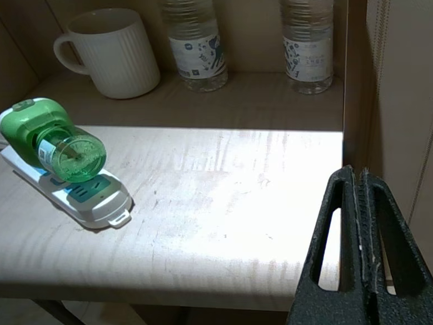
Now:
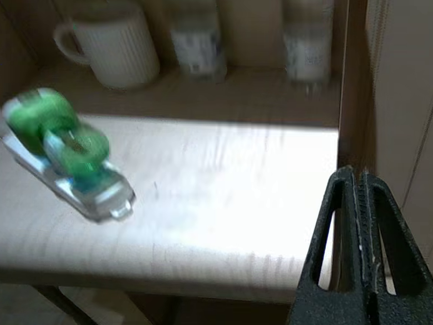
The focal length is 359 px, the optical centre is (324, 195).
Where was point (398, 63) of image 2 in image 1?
[401, 62]
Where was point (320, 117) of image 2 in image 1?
[324, 120]
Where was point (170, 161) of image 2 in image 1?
[170, 167]
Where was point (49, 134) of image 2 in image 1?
[42, 141]
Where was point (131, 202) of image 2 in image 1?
[130, 210]
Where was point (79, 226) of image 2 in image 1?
[76, 236]
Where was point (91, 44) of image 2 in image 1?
[89, 54]
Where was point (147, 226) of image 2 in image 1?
[146, 234]
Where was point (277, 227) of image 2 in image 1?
[281, 232]
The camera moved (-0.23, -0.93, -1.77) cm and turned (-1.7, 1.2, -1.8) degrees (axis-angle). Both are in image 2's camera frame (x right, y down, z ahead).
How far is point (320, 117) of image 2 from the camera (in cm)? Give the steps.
Match in image 1: (324, 120)
Lens distortion: small
Without the rotation = (324, 120) rotated by (1.7, -1.2, 1.8) degrees = (319, 109)
Parallax in y = 109 - 117 = -8 px, too small to triangulate
Estimated depth ≈ 49.2 cm
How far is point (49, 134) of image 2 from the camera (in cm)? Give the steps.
Match in image 1: (42, 141)
Lens distortion: too large to triangulate
Estimated depth ≈ 33.1 cm
